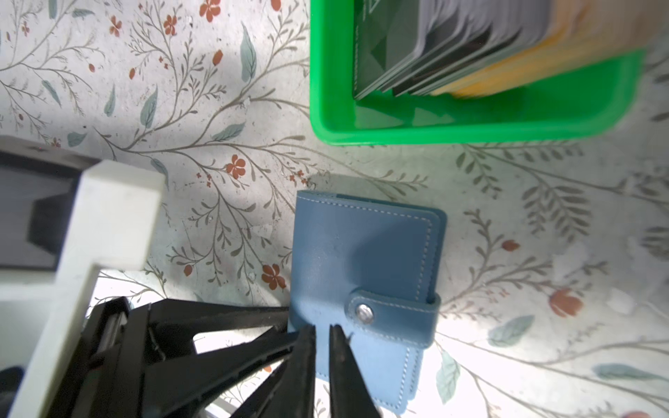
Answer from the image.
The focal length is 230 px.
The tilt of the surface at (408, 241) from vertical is 88 degrees.
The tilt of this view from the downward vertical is 19 degrees.
